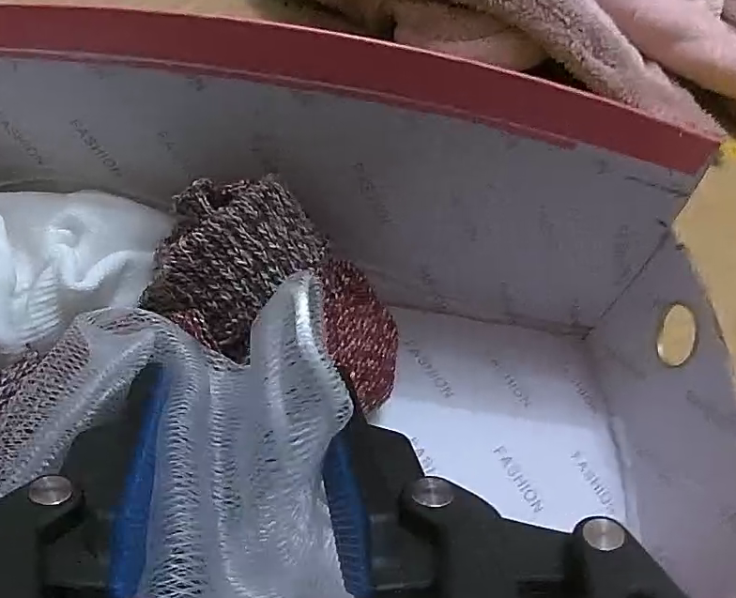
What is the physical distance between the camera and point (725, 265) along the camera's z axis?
27.4 centimetres

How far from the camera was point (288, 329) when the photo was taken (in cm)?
11.3

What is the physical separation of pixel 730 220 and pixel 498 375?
0.787ft

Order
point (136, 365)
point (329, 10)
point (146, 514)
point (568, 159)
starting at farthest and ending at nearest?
point (329, 10) > point (568, 159) > point (136, 365) > point (146, 514)

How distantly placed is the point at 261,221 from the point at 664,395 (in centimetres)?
12.5

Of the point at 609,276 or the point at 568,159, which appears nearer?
the point at 568,159

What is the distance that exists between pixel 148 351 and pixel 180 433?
1.8 centimetres

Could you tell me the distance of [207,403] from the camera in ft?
0.347

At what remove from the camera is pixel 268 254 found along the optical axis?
13.0cm

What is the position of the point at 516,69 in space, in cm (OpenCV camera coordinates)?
(9.9, -14.0, 33.8)

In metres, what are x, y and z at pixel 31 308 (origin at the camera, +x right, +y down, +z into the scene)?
(-0.081, 0.004, 0.123)

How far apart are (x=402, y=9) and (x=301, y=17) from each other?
3.16 inches

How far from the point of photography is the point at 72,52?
12.0 cm

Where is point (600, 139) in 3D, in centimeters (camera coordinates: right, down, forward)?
(6.2, -3.9, 13.9)

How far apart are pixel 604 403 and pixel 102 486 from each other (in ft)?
0.529

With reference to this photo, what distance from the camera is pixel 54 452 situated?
91mm

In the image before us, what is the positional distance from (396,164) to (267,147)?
0.113 ft

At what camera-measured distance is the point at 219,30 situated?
0.119 m

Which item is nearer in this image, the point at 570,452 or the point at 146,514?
the point at 146,514

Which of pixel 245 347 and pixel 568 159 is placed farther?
pixel 568 159

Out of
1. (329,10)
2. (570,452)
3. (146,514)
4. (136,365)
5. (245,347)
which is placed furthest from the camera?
(329,10)

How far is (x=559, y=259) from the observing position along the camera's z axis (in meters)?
0.174

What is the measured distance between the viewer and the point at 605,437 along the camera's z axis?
175mm
